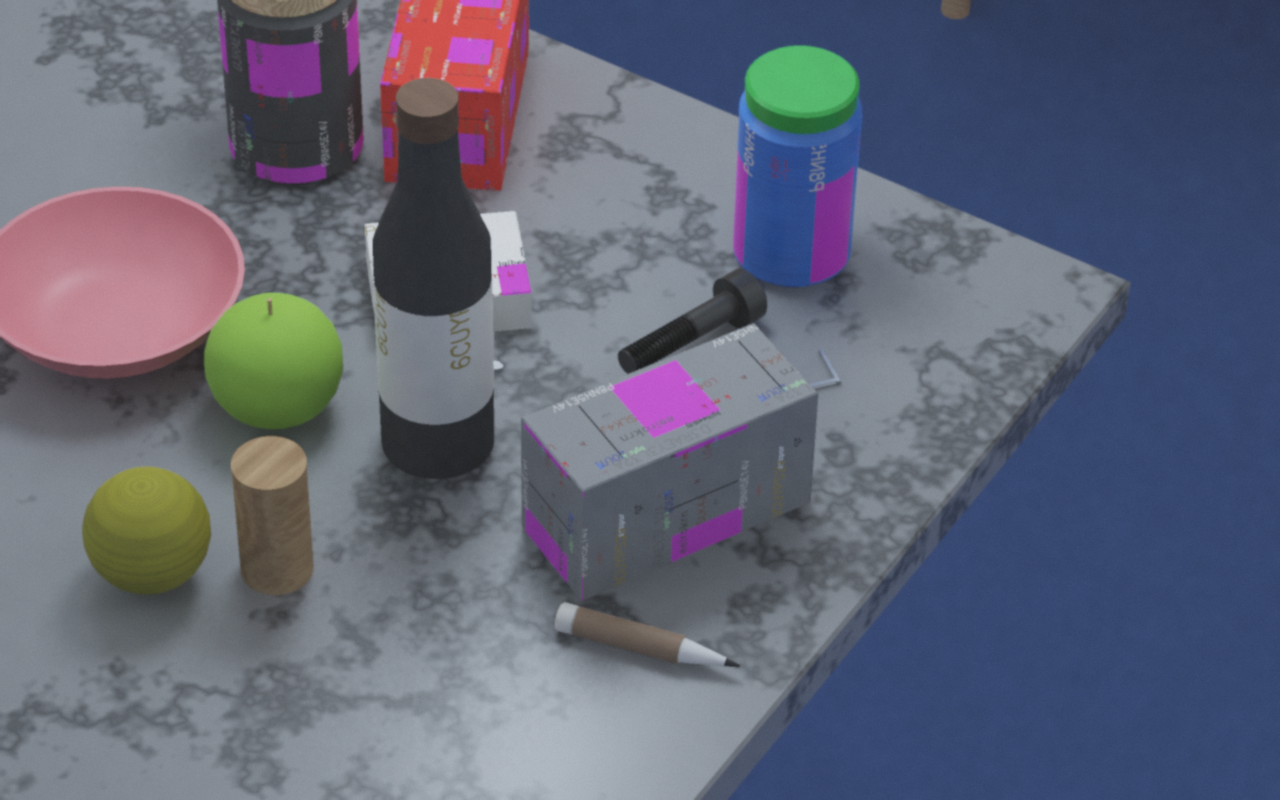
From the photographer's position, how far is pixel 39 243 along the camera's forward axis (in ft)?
6.283

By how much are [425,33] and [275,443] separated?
0.340m

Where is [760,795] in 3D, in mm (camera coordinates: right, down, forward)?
(95, 310, 2741)

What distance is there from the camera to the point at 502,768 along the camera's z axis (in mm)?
1682

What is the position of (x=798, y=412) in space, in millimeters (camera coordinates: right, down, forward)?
(80, 6, 1761)

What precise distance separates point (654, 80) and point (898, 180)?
10.68 inches

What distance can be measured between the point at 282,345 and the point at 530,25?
1.679 m

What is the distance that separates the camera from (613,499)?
172.3cm

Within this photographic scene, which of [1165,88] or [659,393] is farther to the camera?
[1165,88]

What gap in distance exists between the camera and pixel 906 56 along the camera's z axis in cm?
342.0

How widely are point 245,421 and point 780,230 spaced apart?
1.017 ft

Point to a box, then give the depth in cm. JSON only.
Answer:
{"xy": [667, 460], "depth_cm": 172.7}

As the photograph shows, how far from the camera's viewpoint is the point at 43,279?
1.912 meters

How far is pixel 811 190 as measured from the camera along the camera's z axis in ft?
6.168

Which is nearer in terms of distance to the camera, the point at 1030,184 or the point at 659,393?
the point at 659,393

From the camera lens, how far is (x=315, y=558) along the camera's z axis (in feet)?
5.840

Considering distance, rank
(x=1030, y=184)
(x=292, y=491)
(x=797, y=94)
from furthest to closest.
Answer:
1. (x=1030, y=184)
2. (x=797, y=94)
3. (x=292, y=491)

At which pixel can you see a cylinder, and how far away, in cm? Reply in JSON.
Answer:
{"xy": [272, 515], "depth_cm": 172.2}

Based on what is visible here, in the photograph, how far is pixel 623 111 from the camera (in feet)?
6.707
